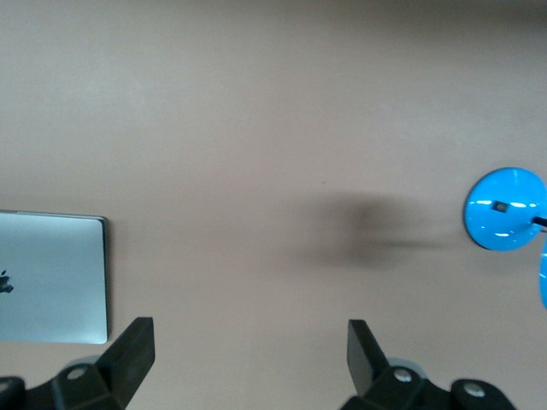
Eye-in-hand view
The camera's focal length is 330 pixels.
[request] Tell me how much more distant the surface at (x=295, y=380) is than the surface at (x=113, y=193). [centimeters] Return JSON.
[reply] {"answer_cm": 8.5}
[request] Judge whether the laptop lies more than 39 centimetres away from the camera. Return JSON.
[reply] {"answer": true}
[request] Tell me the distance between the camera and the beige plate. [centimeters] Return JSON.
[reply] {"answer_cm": null}
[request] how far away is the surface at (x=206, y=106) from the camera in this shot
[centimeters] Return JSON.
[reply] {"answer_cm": 48.2}
